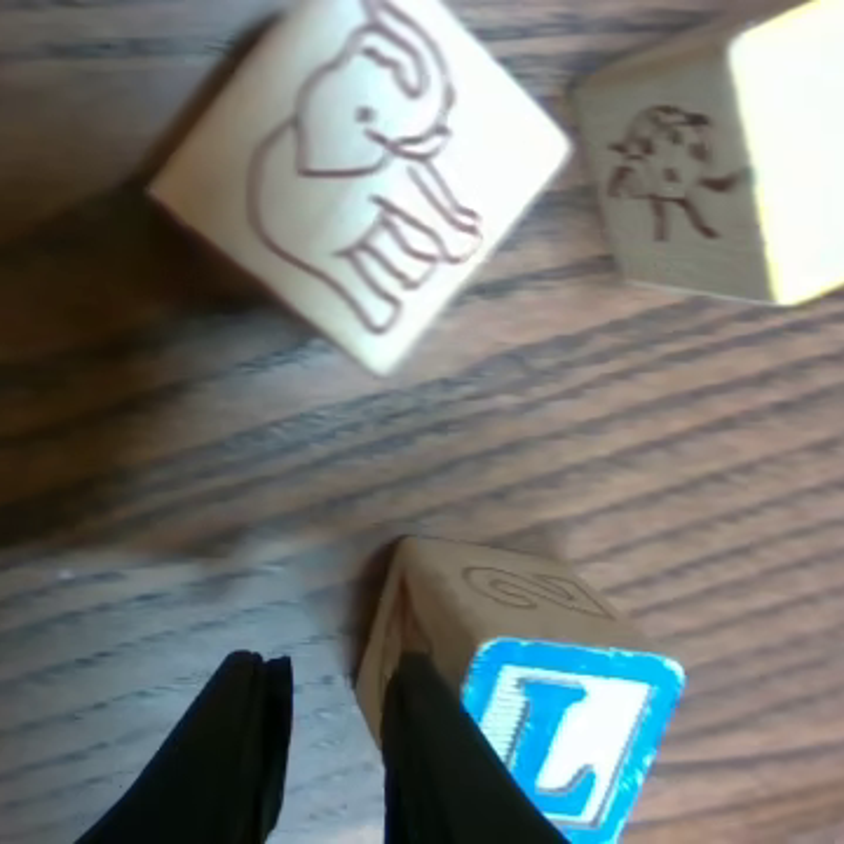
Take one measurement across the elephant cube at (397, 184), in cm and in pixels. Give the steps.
True size: about 3.0 cm
Endpoints: (244, 59), (486, 256)
Size in the image = sqrt((486 - 244)^2 + (256 - 59)^2) = 312 px
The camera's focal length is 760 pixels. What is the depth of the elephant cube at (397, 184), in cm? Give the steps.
Depth = focal length * true size / size in the image = 760 * 3.0 / 312 = 7.3 cm
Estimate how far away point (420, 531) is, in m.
0.12
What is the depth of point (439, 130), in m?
0.07
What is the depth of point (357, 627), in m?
0.12
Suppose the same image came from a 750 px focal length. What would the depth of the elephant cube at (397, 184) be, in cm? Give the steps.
Depth = focal length * true size / size in the image = 750 * 3.0 / 312 = 7.2 cm
